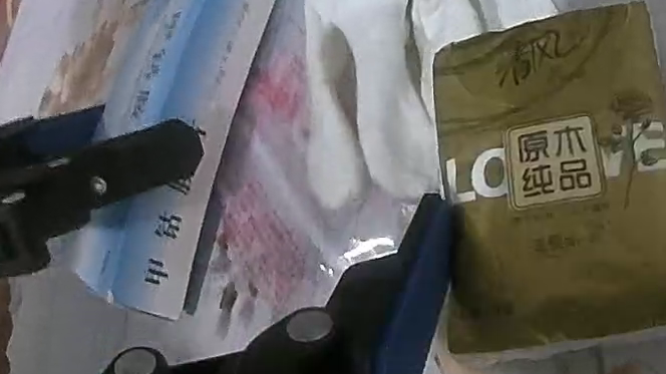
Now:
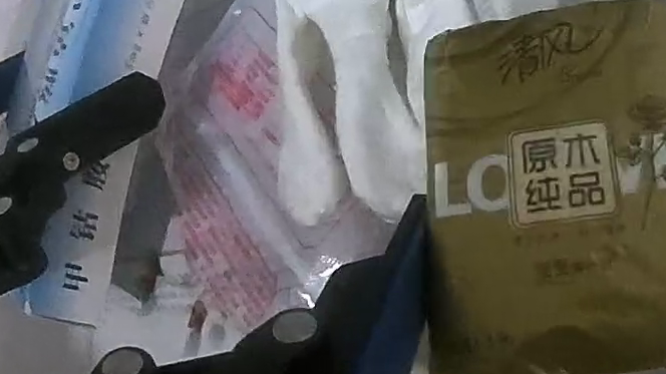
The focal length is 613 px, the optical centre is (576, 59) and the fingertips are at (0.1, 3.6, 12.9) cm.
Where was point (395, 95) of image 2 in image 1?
[410, 92]
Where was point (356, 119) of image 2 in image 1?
[376, 116]
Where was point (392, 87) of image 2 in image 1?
[408, 85]
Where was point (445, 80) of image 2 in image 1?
[451, 86]
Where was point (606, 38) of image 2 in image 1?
[589, 42]
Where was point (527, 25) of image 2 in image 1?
[521, 34]
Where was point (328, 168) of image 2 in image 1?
[352, 159]
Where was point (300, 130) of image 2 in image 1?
[327, 125]
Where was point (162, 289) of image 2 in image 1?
[207, 274]
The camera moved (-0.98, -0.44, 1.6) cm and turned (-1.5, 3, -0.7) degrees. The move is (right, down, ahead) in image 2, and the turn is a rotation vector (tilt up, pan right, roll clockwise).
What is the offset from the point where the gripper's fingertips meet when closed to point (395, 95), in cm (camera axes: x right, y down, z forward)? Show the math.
In image 1: (410, 92)
Lens distortion: small
Corrected for the turn = (410, 92) rotated by (1.5, -3, 0.7) degrees = (375, 74)
Shift in y = 74 - 95 = -21 px
Pixels from centre = 74 - 59 = 15 px
Depth = (focal length * move down - pixels from centre * move ahead) / shift = (613 * (-0.44) - 15 * 1.6) / (-21) = (-269.72 - 24) / (-21) = -293.72 / (-21) = 14.0 cm
Right of the camera: about -4.3 cm
Down from the camera: about 0.9 cm
Offset = (right, down, depth) - fingertips = (-4.3, 0.9, 14.0) - (0.1, 3.6, 12.9) = (-4.4, -2.7, 1.1) cm
If I closed now, would that point be between the fingertips? no
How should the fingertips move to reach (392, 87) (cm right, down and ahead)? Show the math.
In image 1: (408, 85)
Lens distortion: small
Corrected for the turn = (408, 85) rotated by (1.5, -3, 0.7) degrees = (373, 67)
Shift in y = 67 - 87 = -20 px
Pixels from centre = 67 - 59 = 8 px
Depth = (focal length * move down - pixels from centre * move ahead) / shift = (613 * (-0.44) - 8 * 1.6) / (-20) = (-269.72 - 12.8) / (-20) = -282.52 / (-20) = 14.1 cm
Right of the camera = (x - centre x) * depth / focal length = (392 - 576) * 14.1 / 613 = -4.2 cm
Down from the camera = (y - centre y) * depth / focal length = (87 - 59) * 14.1 / 613 = 0.6 cm
Offset = (right, down, depth) - fingertips = (-4.2, 0.6, 14.1) - (0.1, 3.6, 12.9) = (-4.3, -3.0, 1.2) cm
If I closed now, would that point be between the fingertips? no
